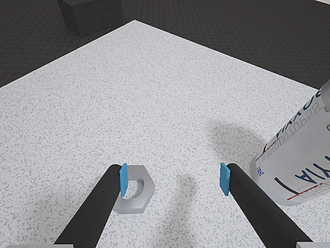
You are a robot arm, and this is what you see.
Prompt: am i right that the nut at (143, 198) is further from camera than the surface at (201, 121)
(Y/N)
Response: N

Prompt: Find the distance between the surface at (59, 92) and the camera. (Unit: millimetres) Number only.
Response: 253

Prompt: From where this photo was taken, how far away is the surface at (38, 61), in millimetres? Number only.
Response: 1578

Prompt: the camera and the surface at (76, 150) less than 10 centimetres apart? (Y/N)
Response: N

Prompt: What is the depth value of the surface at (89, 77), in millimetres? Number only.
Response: 276

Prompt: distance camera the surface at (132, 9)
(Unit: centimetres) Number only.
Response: 238.9

